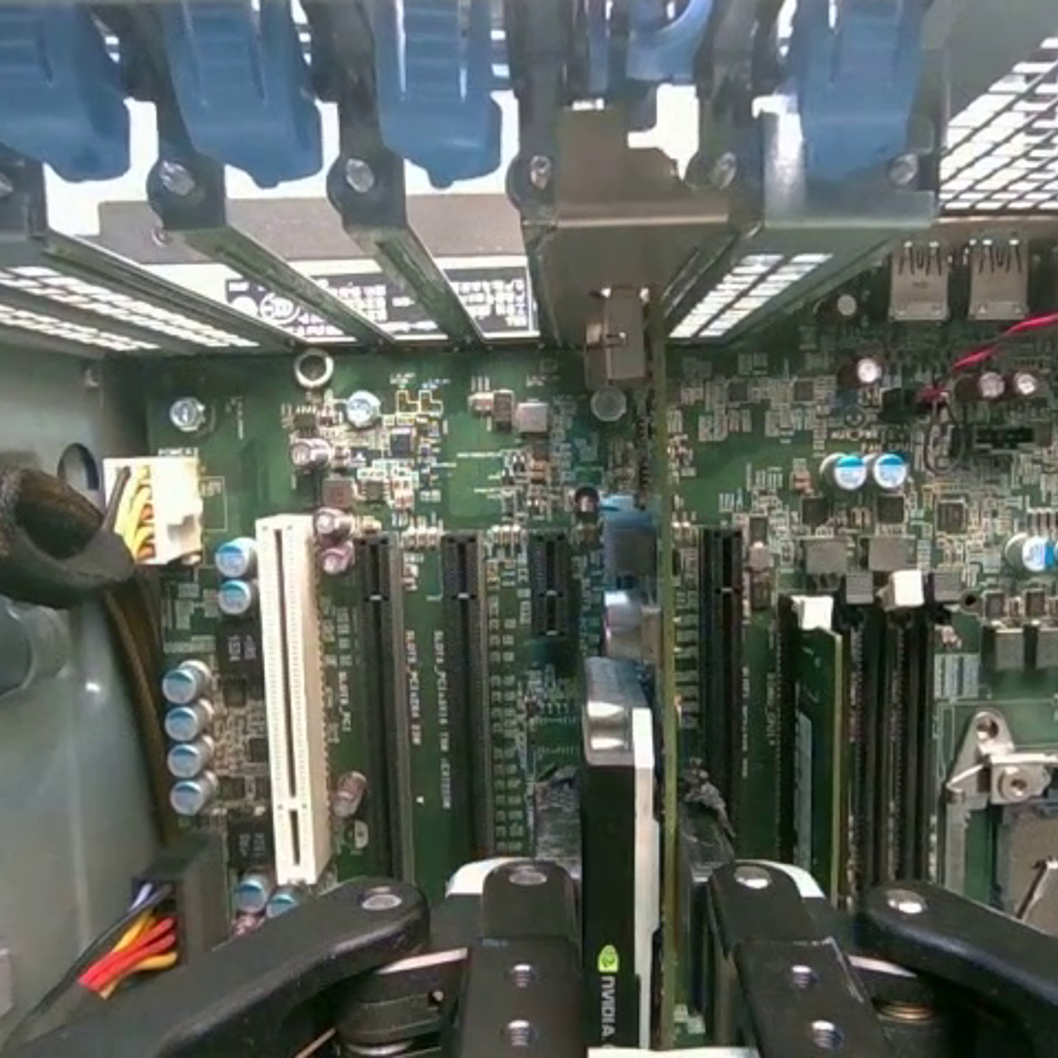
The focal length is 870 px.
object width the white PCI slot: 1.3cm.
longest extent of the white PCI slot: 8.6cm.
